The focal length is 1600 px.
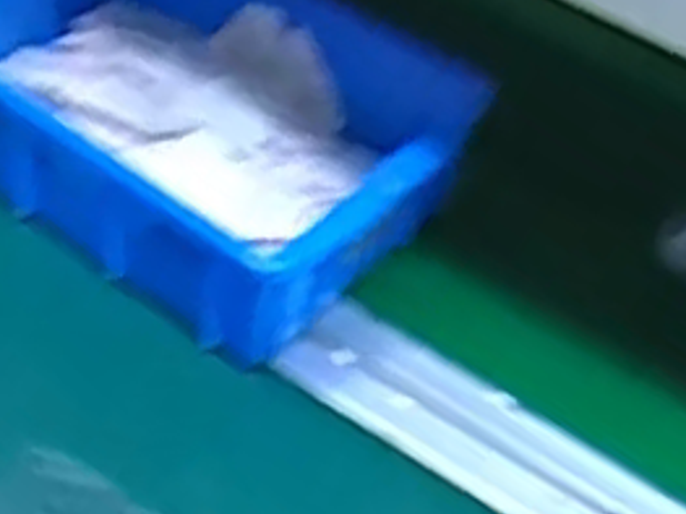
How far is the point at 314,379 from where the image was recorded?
1.886ft

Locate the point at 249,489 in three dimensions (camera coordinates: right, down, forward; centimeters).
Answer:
(-3.2, 7.9, 54.2)

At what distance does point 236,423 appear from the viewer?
1.849ft

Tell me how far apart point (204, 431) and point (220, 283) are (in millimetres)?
58

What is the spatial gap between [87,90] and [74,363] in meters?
0.105

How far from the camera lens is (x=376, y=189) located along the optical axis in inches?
21.64

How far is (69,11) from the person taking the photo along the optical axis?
653 mm

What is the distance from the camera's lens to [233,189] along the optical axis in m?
0.586

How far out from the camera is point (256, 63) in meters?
0.642

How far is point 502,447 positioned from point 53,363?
16.6 cm

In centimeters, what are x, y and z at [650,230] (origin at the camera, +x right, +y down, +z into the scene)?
(11.8, -1.0, 62.7)

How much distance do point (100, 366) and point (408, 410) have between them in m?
0.113

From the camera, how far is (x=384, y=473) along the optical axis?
0.551 metres

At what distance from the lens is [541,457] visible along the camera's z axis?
22.36 inches

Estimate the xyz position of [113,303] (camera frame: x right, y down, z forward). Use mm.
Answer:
(-85, 17, 588)

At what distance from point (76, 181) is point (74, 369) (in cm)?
7.0

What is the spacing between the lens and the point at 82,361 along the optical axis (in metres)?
0.584

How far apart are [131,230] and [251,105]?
0.084m
